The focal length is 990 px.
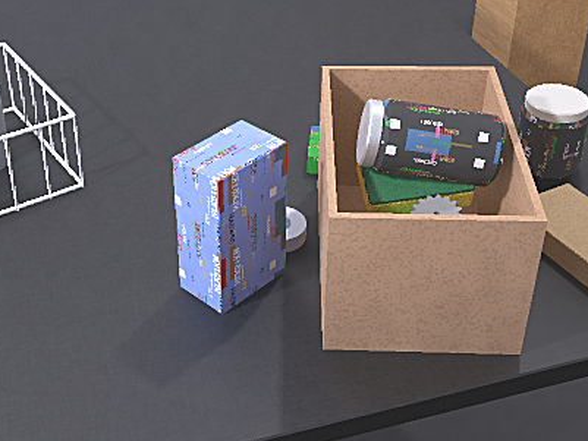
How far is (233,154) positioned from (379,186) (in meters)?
0.161

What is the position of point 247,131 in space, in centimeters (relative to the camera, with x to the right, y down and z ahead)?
(-5.0, -9.5, 104.1)

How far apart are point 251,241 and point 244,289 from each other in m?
0.061

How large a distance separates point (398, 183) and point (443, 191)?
0.047 meters

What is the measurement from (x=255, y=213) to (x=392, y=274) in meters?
0.161

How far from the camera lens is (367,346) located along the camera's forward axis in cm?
102.8

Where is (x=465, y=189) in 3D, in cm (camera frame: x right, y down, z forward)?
(17.8, -3.2, 104.8)

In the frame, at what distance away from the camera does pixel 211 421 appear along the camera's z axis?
94.9 centimetres

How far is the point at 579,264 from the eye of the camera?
1118 mm

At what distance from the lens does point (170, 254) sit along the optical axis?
1150 millimetres

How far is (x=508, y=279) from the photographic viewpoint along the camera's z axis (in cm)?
97.3

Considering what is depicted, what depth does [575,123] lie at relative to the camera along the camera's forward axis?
124.0 cm

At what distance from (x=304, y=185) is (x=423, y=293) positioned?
0.326 meters

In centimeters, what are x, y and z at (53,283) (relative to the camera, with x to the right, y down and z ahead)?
(-27.2, 7.2, 110.3)

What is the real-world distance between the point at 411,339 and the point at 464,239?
13.5 centimetres

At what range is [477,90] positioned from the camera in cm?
118.0

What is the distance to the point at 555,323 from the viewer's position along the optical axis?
3.518 ft

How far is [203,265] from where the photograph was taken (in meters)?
1.052
